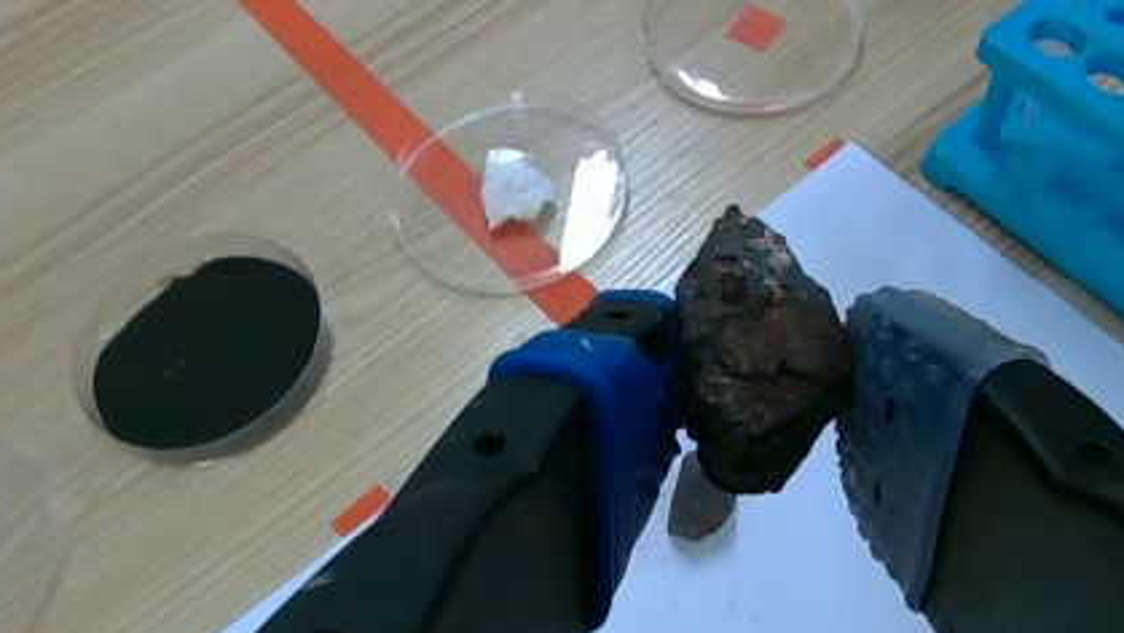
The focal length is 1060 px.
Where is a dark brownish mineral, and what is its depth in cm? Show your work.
Pixel: (768, 360)
Edge pixels: (683, 351), (850, 347)
Size in the image = sqrt((850 - 683)^2 + (351 - 347)^2) = 167 px
Real size ≈ 2.2 cm
Depth = focal length * real size / size in the image = 1060 * 2.2 / 167 = 14.0 cm
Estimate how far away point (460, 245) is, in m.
0.389
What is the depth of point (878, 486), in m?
0.140
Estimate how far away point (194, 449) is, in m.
0.350
